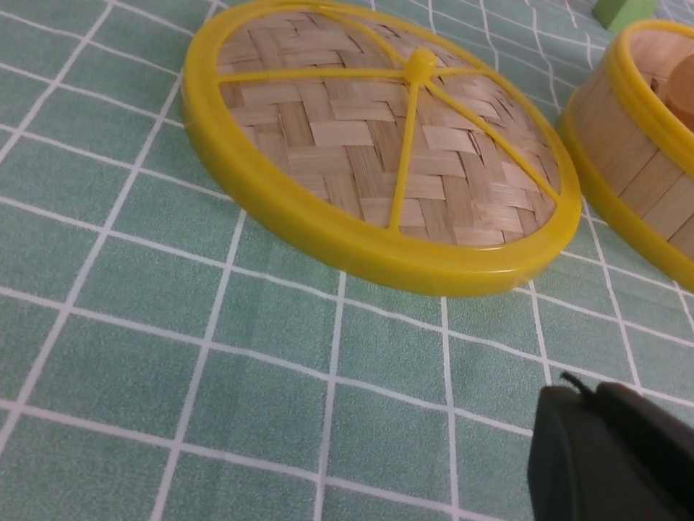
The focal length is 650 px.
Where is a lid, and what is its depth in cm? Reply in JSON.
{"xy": [382, 138], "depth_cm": 29.6}
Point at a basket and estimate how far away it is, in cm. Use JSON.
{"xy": [666, 195], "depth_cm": 34.4}
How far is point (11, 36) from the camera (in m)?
0.299
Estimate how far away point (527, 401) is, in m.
0.260
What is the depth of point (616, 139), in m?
0.363
